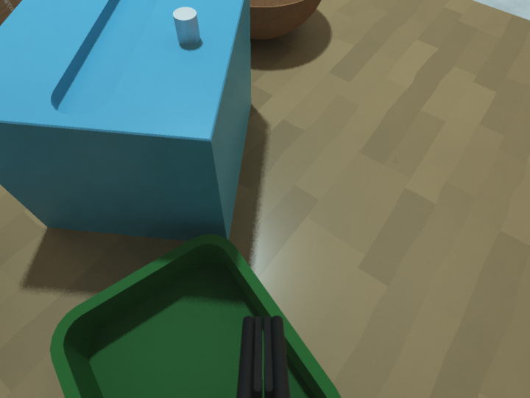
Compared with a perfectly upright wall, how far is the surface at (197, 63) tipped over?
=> roughly 90°
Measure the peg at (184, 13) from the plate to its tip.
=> roughly 1.0 cm
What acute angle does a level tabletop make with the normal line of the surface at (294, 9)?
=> roughly 5°
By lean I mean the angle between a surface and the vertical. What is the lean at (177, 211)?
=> roughly 0°
